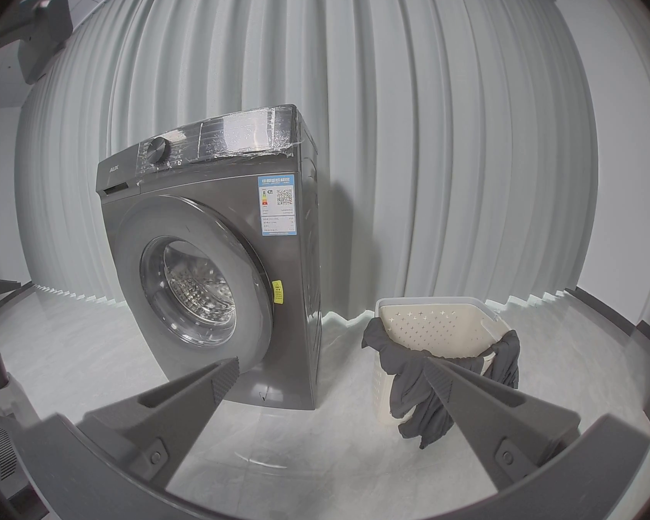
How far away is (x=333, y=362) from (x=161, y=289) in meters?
0.698

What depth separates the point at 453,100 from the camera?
2.356ft

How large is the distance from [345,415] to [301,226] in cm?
62.2

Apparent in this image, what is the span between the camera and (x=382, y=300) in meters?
0.607

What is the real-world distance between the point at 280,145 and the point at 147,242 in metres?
0.376

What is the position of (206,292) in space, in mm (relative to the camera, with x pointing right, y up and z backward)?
(-340, -94, -524)

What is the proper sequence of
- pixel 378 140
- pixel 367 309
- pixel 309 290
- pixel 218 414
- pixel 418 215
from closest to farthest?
pixel 309 290, pixel 218 414, pixel 378 140, pixel 418 215, pixel 367 309

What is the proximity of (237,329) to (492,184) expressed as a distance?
4.207 feet

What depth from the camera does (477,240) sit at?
0.954 meters

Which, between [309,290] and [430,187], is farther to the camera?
[430,187]

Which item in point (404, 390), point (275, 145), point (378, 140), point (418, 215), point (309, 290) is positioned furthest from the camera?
point (418, 215)

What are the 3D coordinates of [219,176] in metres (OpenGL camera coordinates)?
(-0.199, 0.156, -0.334)

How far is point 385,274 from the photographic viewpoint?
1003 millimetres

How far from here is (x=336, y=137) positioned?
0.806 metres

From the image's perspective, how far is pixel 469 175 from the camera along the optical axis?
2.645ft

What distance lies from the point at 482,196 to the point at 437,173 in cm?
34.0

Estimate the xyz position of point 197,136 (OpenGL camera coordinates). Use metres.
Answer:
(-0.246, 0.238, -0.309)

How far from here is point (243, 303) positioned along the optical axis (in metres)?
0.387

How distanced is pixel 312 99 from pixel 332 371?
1.136 m

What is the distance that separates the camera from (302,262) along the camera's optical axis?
394mm

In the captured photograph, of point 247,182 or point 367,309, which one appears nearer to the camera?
point 247,182

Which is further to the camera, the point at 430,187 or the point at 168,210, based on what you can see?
the point at 430,187

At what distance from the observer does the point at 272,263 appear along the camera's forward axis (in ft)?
1.287
